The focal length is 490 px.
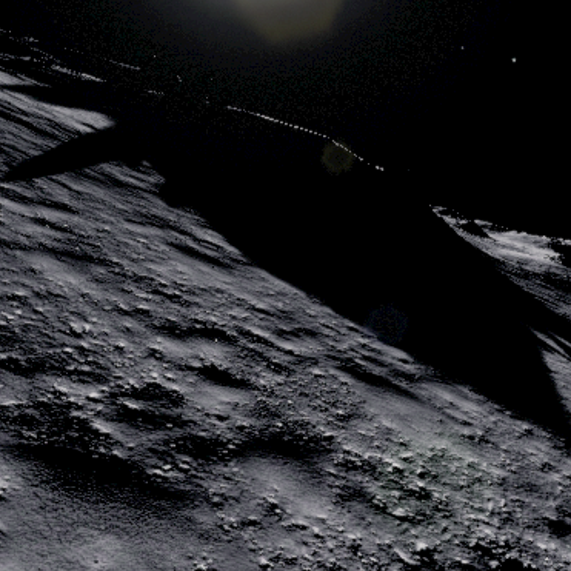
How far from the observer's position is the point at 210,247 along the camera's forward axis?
33.5 ft

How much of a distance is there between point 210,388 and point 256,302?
118 inches

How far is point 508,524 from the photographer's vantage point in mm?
4954

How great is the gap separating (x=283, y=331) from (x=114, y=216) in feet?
14.1

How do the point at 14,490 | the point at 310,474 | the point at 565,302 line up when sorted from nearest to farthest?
the point at 14,490 → the point at 310,474 → the point at 565,302

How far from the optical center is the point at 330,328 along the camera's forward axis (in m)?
8.41

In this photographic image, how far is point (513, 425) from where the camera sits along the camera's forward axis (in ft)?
24.2

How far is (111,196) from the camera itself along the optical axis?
10925mm

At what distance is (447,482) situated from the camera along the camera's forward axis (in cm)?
527

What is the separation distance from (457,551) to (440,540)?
16 cm

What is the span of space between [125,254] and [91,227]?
41.8 inches

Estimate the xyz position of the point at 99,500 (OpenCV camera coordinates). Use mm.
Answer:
(-1176, 1380, 3633)

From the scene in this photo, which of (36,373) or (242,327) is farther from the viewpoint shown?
(242,327)

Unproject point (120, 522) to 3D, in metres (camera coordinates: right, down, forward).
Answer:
(-1.01, 1.48, 3.53)

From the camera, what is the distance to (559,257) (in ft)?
159

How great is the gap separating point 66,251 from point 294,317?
11.3 ft

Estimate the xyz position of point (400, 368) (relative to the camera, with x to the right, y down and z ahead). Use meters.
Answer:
(1.88, 1.31, 7.88)

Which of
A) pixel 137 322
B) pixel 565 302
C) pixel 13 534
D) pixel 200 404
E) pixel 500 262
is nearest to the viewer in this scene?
pixel 13 534

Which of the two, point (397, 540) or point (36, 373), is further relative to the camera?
point (36, 373)

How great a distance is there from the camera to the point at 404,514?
4.54 meters

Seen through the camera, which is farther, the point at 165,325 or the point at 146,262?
the point at 146,262

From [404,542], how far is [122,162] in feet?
43.3

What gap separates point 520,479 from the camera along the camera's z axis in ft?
19.3
